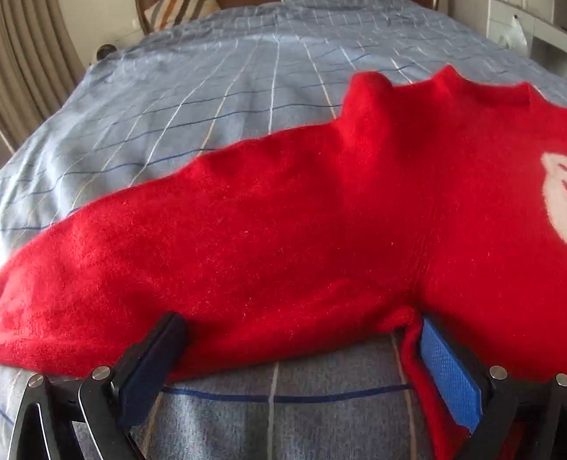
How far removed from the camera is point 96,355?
0.287 ft

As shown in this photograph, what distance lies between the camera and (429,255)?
104 mm

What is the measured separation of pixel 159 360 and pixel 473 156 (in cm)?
18.8

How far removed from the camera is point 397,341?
85 mm

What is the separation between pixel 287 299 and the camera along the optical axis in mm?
103

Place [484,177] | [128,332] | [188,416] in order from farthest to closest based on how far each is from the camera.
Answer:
[484,177]
[128,332]
[188,416]

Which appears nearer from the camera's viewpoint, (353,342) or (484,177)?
(353,342)

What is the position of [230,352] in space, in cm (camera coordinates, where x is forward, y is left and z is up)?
(8.8, 1.9, -4.4)

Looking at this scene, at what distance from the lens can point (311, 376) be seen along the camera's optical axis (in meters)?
0.081

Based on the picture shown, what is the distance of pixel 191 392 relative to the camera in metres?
0.078

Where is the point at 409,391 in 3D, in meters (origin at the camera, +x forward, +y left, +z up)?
(0.070, -0.041, -0.053)

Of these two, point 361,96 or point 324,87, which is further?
point 324,87

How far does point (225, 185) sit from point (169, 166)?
0.068 meters

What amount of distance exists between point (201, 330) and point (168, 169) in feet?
0.408

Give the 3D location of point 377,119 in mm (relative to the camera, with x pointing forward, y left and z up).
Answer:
(139, -53, 64)

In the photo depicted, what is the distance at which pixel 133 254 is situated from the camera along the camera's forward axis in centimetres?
11.8

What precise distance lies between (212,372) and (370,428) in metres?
0.057

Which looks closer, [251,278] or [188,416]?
[188,416]

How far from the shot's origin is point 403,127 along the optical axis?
5.47 inches

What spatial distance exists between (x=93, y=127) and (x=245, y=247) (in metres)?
0.323

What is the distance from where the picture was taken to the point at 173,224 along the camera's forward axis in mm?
127

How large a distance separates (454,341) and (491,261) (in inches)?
1.75

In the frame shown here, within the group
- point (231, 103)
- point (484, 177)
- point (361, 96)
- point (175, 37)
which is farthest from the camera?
point (175, 37)
